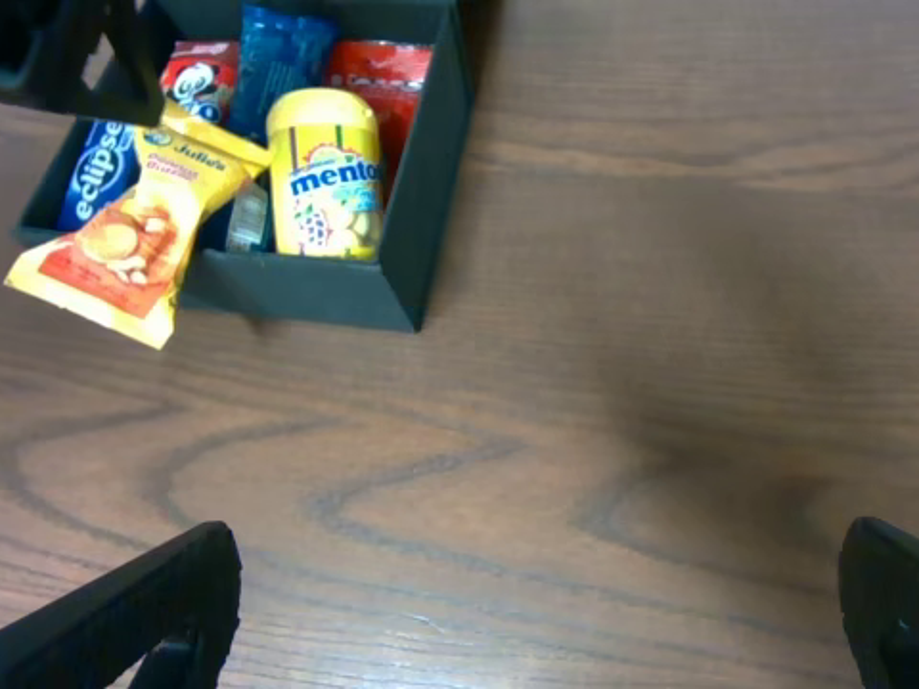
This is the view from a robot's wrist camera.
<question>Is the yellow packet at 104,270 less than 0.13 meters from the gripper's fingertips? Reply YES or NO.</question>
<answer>NO</answer>
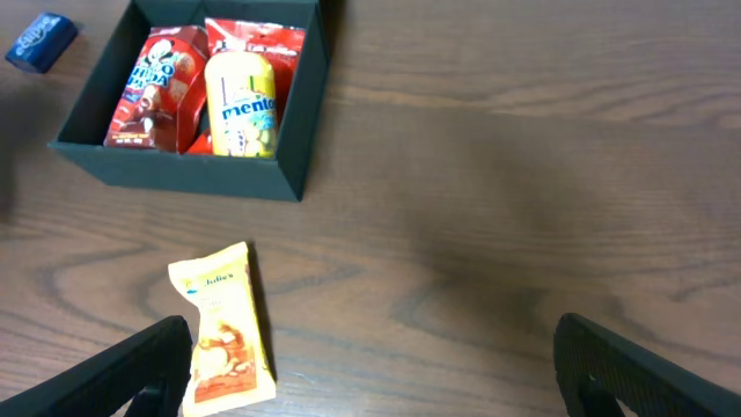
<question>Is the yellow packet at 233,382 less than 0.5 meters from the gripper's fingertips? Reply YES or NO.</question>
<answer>YES</answer>
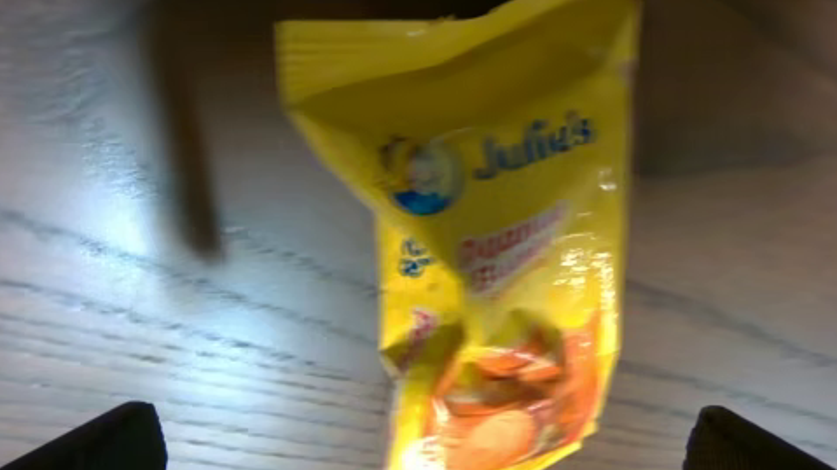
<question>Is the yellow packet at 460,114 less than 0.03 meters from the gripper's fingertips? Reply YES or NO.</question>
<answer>NO</answer>
